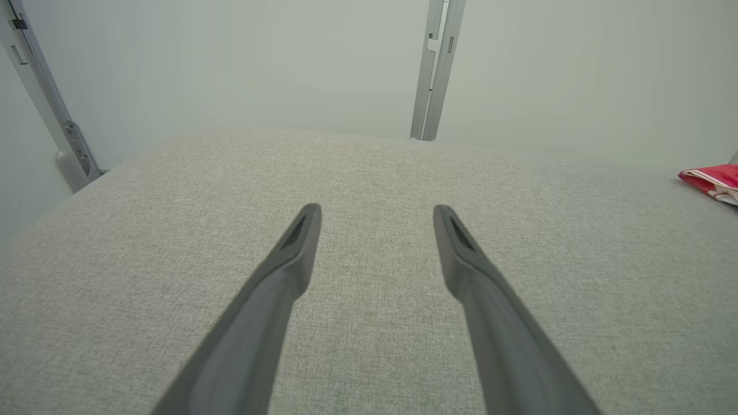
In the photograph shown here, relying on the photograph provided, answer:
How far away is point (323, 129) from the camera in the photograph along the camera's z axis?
79.9 centimetres

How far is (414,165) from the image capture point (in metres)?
0.373

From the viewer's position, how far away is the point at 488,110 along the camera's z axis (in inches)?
29.72

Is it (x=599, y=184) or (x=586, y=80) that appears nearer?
(x=599, y=184)

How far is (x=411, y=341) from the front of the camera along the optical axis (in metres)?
0.185

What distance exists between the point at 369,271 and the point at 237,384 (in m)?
0.175

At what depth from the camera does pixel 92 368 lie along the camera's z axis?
0.160 meters

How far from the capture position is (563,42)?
25.77 inches

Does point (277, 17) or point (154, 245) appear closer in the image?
point (154, 245)

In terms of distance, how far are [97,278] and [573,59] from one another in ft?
3.095

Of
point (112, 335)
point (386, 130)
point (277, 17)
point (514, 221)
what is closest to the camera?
point (112, 335)

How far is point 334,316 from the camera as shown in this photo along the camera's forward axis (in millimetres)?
195

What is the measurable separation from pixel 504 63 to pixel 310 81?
0.489m

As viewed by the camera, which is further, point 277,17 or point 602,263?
point 277,17

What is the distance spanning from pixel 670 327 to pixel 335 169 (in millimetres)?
337

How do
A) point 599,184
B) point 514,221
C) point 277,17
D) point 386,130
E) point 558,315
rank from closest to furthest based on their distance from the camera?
point 558,315
point 514,221
point 599,184
point 277,17
point 386,130

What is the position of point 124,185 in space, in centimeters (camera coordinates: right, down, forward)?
(-28.4, -1.1, 31.5)

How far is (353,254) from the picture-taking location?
0.238 m

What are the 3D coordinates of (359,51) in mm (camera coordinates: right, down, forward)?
(-24, -355, 684)

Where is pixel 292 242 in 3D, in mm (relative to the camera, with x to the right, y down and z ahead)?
(-24, 14, 86)

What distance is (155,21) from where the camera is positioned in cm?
65.8

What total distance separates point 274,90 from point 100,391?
0.722 metres

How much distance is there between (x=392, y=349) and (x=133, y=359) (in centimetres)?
16.3
